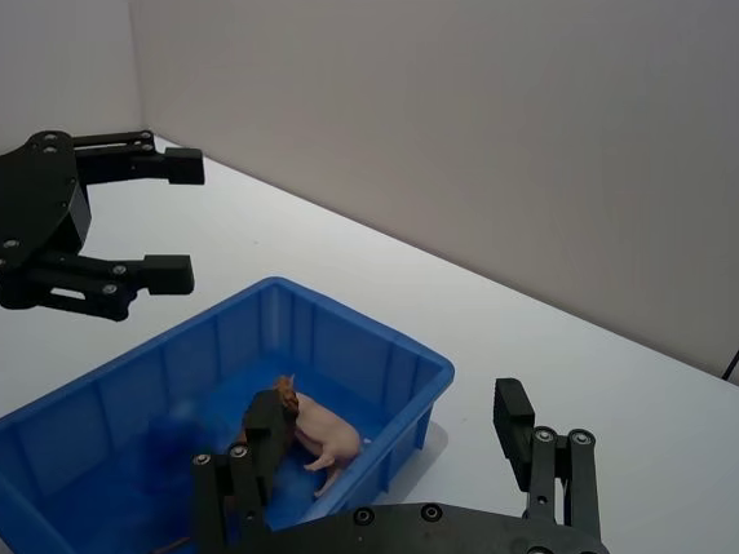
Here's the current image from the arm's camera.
As for the pale pink pig at <327, 438> and the spot at pixel <374, 296>, the farther away is the spot at pixel <374, 296>.
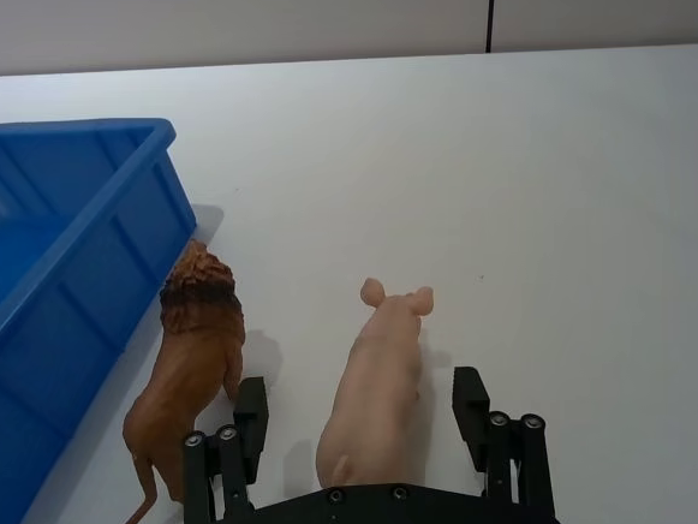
As for the pig at <379, 387> and the spot at pixel <123, 453>, the farther away is the spot at pixel <123, 453>.
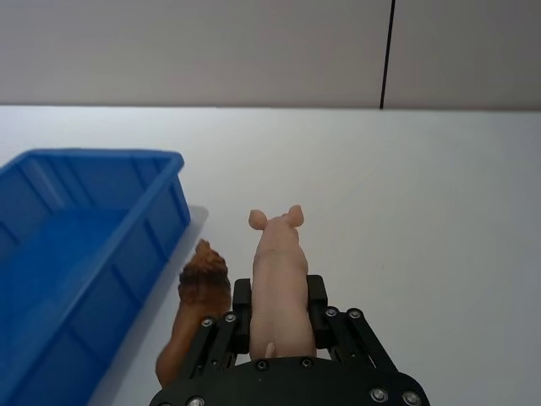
As for the spot at pixel <378, 288> and the pig at <278, 255>, the farther away is the spot at pixel <378, 288>.
